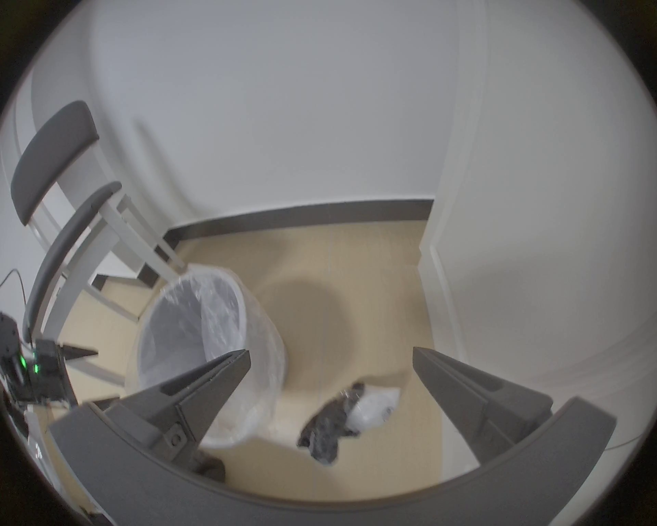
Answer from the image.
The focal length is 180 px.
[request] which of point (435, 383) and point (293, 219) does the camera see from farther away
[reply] Point (293, 219).
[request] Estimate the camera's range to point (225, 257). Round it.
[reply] 63 centimetres.
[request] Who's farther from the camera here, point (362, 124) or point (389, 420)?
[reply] Point (362, 124).
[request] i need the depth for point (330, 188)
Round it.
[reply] 53 centimetres.
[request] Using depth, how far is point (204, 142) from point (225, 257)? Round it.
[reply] 41 centimetres.
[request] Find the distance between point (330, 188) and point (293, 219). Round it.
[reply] 18 centimetres.
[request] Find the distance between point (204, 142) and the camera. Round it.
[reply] 40 centimetres.
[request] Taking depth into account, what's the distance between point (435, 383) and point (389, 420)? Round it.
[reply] 35 centimetres.
